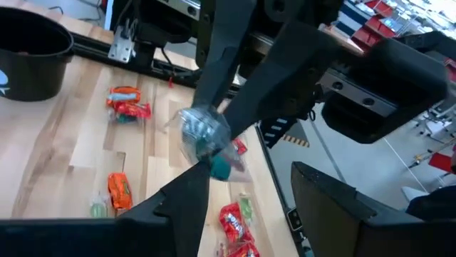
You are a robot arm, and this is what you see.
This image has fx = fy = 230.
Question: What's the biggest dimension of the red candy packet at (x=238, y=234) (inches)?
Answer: I'd guess 2.9 inches.

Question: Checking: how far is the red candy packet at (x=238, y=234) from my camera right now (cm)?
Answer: Its depth is about 43.5 centimeters.

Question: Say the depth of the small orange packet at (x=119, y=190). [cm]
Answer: Somewhere near 38.7 centimeters.

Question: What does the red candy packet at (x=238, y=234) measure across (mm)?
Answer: I'd estimate 44 millimeters.

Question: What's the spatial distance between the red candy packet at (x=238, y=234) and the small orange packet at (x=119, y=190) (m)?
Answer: Around 0.229 meters.

